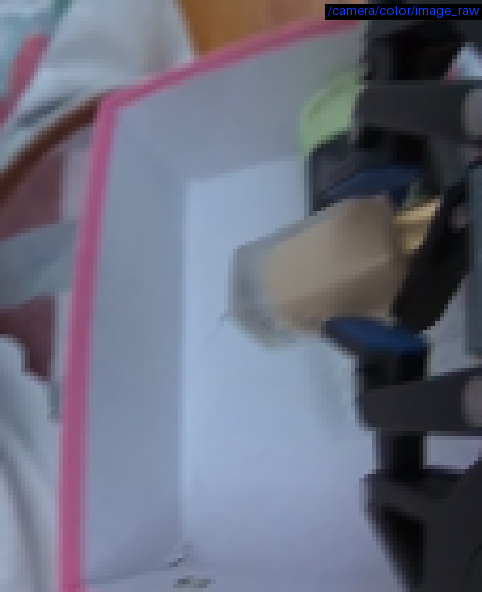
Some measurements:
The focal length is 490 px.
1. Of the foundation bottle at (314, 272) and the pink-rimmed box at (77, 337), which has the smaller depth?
foundation bottle
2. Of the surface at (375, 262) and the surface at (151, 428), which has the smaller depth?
surface at (375, 262)
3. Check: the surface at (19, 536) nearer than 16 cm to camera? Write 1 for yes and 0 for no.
0
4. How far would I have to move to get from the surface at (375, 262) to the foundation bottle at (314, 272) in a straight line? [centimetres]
2.1
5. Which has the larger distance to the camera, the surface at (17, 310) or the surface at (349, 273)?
surface at (17, 310)
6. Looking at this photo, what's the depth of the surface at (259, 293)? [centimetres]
17.0
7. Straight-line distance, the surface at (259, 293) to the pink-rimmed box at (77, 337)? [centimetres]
11.6
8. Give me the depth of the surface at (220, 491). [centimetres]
29.2
